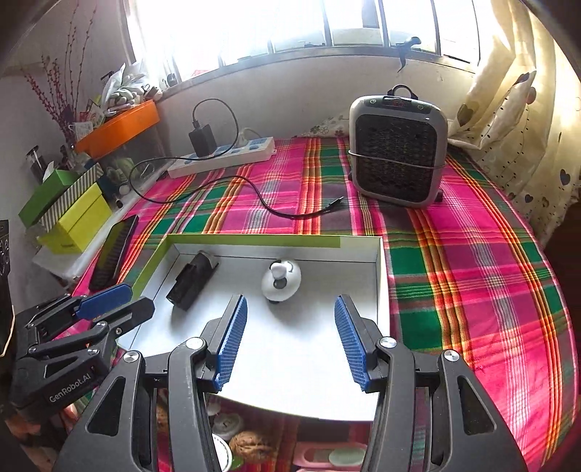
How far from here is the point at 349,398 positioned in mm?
127

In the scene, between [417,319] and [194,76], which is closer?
[417,319]

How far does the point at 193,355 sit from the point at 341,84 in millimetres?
554

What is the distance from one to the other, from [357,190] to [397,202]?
0.06 meters

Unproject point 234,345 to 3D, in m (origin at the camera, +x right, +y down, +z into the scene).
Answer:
(-0.024, 0.045, 0.089)

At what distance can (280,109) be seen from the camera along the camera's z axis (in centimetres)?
47.7

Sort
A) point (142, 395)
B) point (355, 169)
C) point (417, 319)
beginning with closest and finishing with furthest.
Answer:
point (142, 395), point (417, 319), point (355, 169)

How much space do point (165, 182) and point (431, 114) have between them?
53.7cm

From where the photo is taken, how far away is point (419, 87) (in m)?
0.36

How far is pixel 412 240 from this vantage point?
0.713 feet

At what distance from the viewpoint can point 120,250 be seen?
0.29m

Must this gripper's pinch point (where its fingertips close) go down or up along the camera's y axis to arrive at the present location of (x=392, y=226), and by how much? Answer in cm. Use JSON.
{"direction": "up", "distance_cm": 5.7}

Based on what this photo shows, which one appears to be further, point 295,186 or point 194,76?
point 194,76

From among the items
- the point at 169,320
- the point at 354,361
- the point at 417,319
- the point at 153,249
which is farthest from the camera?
the point at 153,249

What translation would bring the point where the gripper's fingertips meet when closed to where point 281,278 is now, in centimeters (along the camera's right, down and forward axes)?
(-0.7, -0.7, 5.9)

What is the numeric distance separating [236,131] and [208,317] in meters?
0.50

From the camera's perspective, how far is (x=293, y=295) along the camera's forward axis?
198mm

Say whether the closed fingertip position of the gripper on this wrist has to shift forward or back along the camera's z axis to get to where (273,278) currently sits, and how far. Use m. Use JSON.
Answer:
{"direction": "forward", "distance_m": 0.063}

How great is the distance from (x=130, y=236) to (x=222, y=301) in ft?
0.80

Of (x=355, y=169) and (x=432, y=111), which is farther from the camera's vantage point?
(x=355, y=169)

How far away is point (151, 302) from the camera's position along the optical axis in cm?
14.1

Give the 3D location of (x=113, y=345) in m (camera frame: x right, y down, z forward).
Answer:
(-0.109, 0.063, 0.097)

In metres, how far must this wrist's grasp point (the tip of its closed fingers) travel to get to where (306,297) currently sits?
0.07

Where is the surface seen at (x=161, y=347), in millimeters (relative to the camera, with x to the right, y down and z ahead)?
(-125, 102, 177)

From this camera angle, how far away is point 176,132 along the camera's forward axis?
21.83 inches

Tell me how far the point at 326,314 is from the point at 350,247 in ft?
0.21

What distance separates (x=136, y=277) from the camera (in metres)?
0.26
